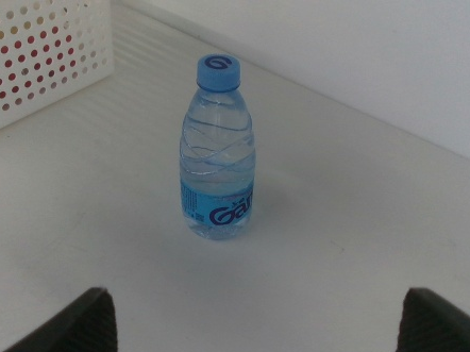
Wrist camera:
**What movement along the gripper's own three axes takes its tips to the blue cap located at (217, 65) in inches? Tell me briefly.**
0.8 inches to the left, 1.4 inches up and 9.9 inches forward in the hand's frame.

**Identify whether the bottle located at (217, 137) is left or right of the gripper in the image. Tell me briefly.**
That's left.

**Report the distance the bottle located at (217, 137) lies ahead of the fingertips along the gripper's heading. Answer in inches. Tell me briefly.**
About 10.1 inches along the axis.

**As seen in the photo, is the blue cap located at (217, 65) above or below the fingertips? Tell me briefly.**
The blue cap located at (217, 65) appears above the fingertips in the photo.

